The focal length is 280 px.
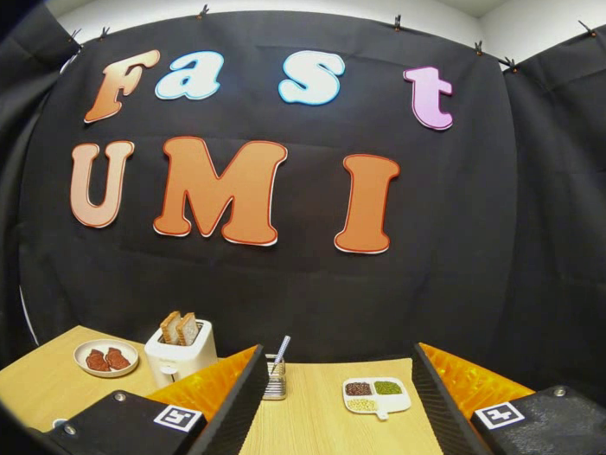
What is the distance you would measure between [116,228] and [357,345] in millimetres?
849

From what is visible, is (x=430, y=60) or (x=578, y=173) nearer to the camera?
(x=578, y=173)

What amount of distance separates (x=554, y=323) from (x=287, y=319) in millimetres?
824

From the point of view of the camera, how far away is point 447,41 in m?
0.801

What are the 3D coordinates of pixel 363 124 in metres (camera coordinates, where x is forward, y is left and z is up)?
(0.772, -0.170, 0.348)

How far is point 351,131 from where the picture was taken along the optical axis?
2.527 ft

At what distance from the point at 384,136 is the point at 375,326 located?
0.641 metres

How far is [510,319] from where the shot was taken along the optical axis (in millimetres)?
742

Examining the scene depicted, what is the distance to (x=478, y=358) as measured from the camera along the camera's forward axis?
0.752 metres

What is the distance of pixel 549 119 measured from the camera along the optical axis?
0.636m

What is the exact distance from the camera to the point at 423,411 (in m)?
0.462

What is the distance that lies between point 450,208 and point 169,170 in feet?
2.773

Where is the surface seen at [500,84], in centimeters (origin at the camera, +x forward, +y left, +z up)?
(80.7, -77.4, 69.2)

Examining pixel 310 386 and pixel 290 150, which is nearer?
pixel 310 386

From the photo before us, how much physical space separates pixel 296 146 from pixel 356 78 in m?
0.342

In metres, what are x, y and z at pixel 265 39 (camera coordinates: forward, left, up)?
(0.779, 0.160, 0.751)

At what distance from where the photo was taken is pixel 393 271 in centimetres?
75.9

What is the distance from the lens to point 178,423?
61 millimetres

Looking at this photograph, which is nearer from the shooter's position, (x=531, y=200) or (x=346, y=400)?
(x=346, y=400)

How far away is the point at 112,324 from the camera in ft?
2.502

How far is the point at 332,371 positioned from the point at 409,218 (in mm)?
542
